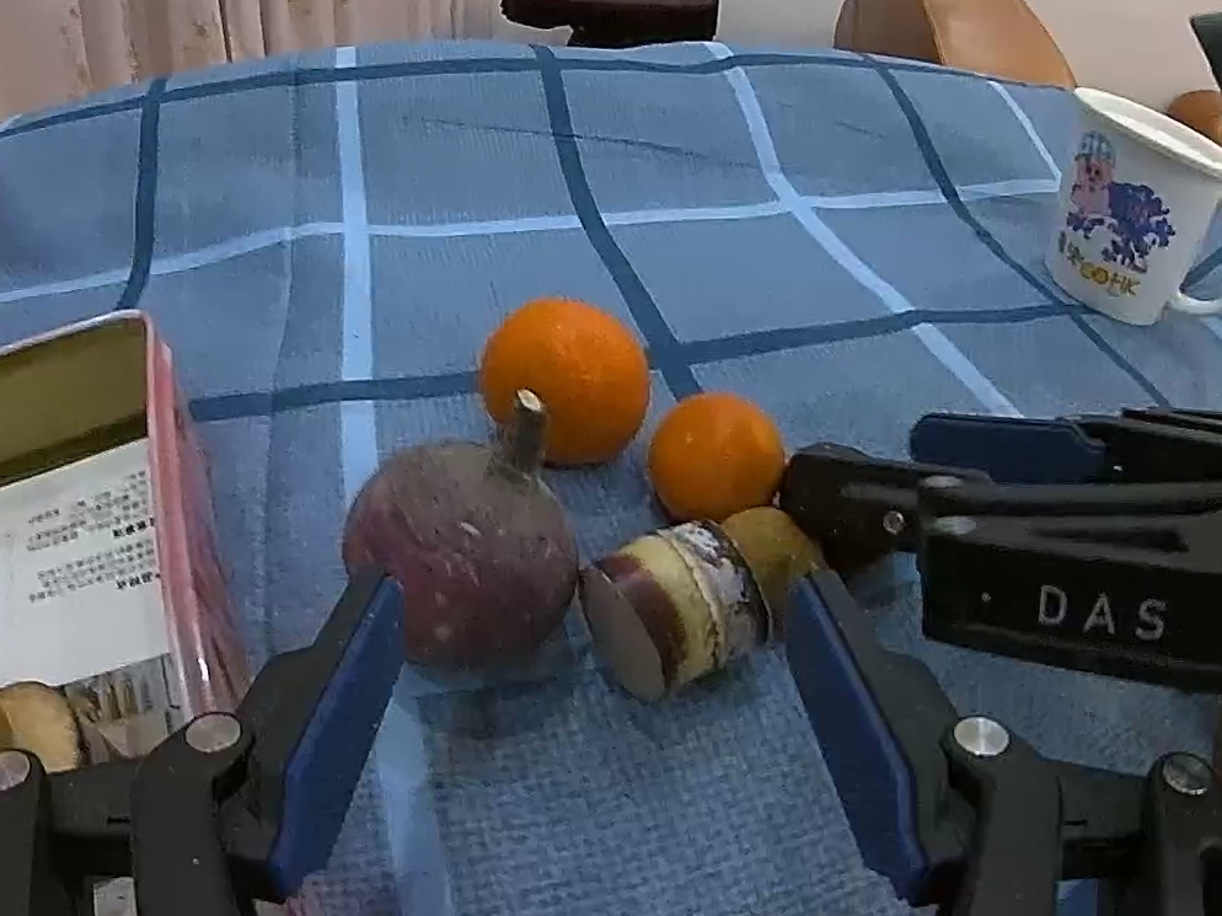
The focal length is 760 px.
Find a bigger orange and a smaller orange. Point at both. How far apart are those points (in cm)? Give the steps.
Bigger orange: pixel (568, 379), depth ≈ 19.3 cm
Smaller orange: pixel (716, 455), depth ≈ 18.4 cm
Difference in the image plane ≈ 4.1 cm
Depth difference = 19.3 − 18.4 = 0.9 cm
Total distance = √(difference in the image plane² + depth difference²) = √(4.1² + 0.9²) = 4.2 cm
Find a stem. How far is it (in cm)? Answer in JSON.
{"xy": [528, 432], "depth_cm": 14.8}
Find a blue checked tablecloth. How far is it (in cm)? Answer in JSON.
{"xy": [707, 231], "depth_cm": 33.2}
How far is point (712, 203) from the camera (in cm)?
35.4
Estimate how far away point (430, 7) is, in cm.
199.2
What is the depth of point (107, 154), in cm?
30.8
